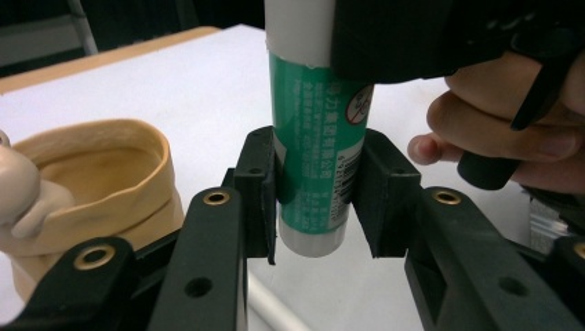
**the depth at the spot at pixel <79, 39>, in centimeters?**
153.1 cm

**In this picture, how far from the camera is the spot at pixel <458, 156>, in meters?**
0.157 m

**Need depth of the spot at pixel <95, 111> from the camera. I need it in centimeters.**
31.3 cm

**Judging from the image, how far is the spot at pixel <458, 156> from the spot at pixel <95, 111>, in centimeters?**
33.7 cm

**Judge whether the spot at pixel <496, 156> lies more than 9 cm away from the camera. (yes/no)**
Yes

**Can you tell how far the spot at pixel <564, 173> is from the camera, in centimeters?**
12.7 cm

